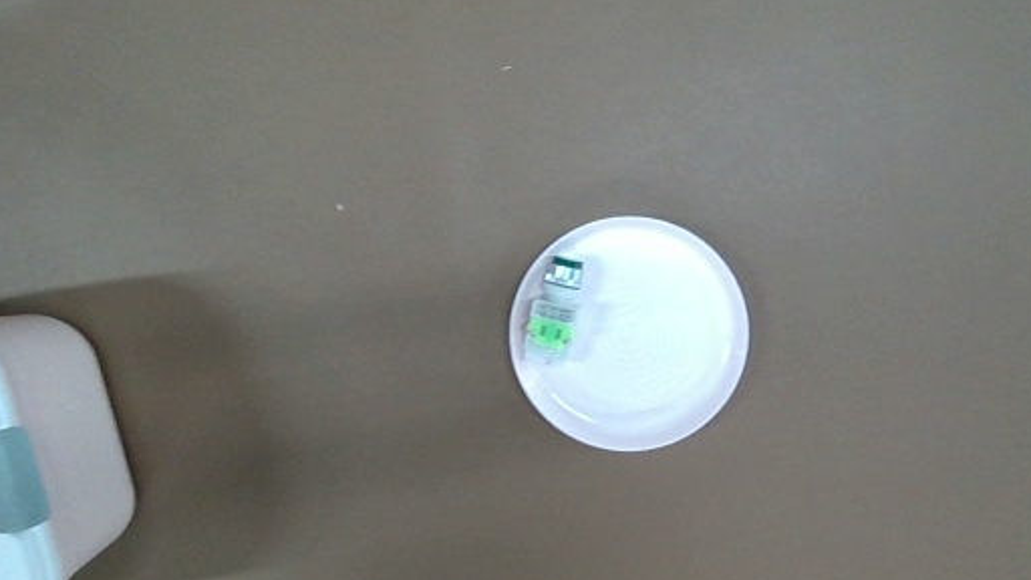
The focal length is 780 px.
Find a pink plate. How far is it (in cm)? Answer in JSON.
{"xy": [659, 351], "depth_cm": 62.4}
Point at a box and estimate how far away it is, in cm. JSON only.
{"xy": [25, 472], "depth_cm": 48.9}
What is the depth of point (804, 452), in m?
0.64
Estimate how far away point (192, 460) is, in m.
0.64
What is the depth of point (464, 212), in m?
0.61
